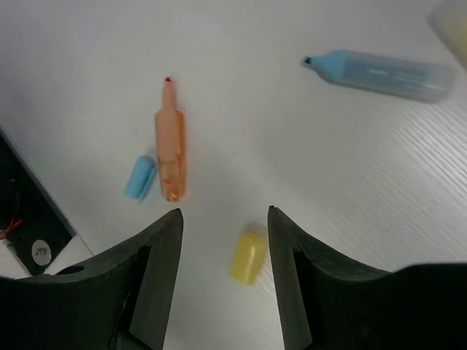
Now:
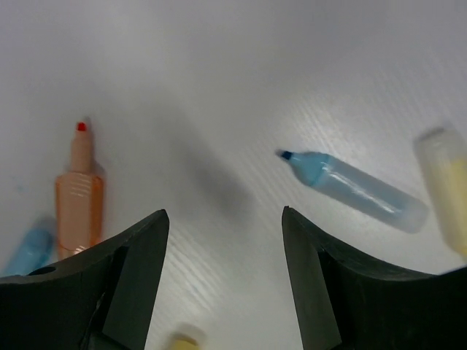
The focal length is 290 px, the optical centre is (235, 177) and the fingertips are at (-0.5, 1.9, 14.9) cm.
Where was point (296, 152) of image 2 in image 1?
[317, 56]
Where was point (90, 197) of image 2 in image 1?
[175, 123]
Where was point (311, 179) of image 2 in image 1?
[331, 72]
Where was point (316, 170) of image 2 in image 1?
[333, 63]
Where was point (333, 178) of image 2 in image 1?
[350, 67]
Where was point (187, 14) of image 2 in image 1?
out of view
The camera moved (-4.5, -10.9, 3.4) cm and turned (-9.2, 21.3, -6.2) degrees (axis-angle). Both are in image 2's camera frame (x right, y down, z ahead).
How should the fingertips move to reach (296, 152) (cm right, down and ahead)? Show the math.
Match in image 1: (317, 56)
Lens distortion: small
With the camera's turn undone = (317, 56) rotated by (9.2, -21.3, 6.2) degrees = (225, 8)
Disparity in y = 8 - 152 = -144 px
Pixels from centre = 8 - 177 = -169 px
Depth = (focal length * move down - pixels from centre * move ahead) / disparity = (290 * (-10.9) - (-169) * 3.4) / (-144) = (-3161 - (-574.6)) / (-144) = -2586.4 / (-144) = 18.0 cm
Right of the camera = (x - centre x) * depth / focal length = (296 - 235) * 18.0 / 290 = 3.8 cm
Down from the camera = (y - centre y) * depth / focal length = (152 - 177) * 18.0 / 290 = -1.6 cm
From the fingertips = (right, down, depth) - fingertips = (3.8, -1.6, 18.0) - (-0.5, 1.9, 14.9) = (4.3, -3.5, 3.1) cm
Between the fingers? no
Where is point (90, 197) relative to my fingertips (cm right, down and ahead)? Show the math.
Match in image 1: (175, 123)
Lens distortion: small
With the camera's turn undone = (175, 123) rotated by (9.2, -21.3, 6.2) degrees = (51, 44)
Disparity in y = 44 - 197 = -153 px
Pixels from centre = 44 - 177 = -133 px
Depth = (focal length * move down - pixels from centre * move ahead) / disparity = (290 * (-10.9) - (-133) * 3.4) / (-153) = (-3161 - (-452.2)) / (-153) = -2708.8 / (-153) = 17.7 cm
Right of the camera = (x - centre x) * depth / focal length = (90 - 235) * 17.7 / 290 = -8.8 cm
Down from the camera = (y - centre y) * depth / focal length = (197 - 177) * 17.7 / 290 = 1.2 cm
From the fingertips = (right, down, depth) - fingertips = (-8.8, 1.2, 17.7) - (-0.5, 1.9, 14.9) = (-8.3, -0.7, 2.8) cm
Between the fingers? no
